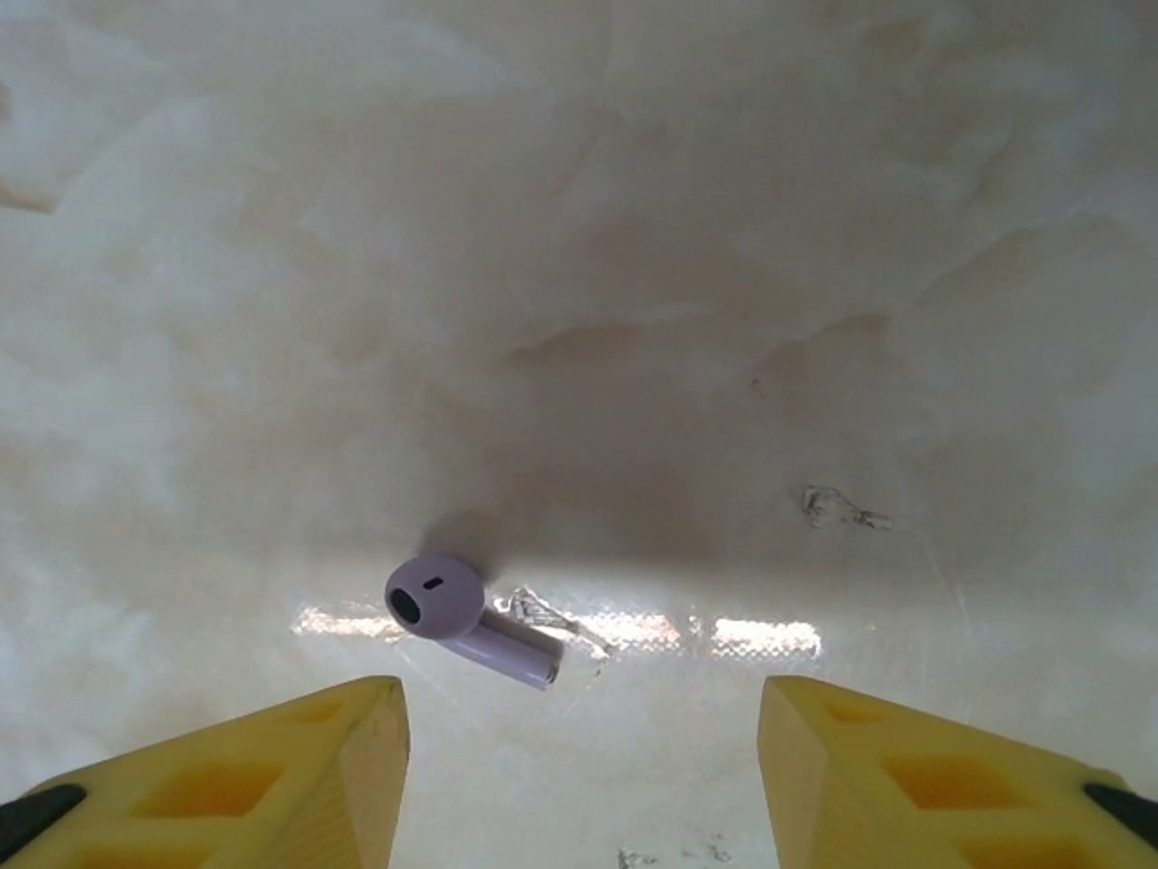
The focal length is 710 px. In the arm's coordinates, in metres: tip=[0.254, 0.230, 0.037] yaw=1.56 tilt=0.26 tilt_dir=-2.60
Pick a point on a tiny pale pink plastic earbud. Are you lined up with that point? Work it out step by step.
Tiny pale pink plastic earbud: at (436, 596)
Spot straight below the gripper: (606, 609)
Error right in the picture ≈ -0.025 m
Error up in the picture ≈ 0.007 m
Picture right, in the arm's axes = (cos(yaw), sin(yaw)) = (cos(1.56), sin(1.56)) = (0.011, 1.000)
Picture up, in the arm's axes = (-sin(yaw), cos(yaw)) = (-1.000, 0.011)
Move = error right × picture right + error up × picture up = -0.025 × (0.011, 1.000) + 0.007 × (-1.000, 0.011) = (-0.007, -0.025) m
New position = tip + move = (0.254, 0.230) + (-0.007, -0.025) = (0.247, 0.205) m
Length of the move = √((-0.007)² + (-0.025)²) = 0.026 m
Lined up (within 0.02 m)? 0.026 ≥ 0.02, so no
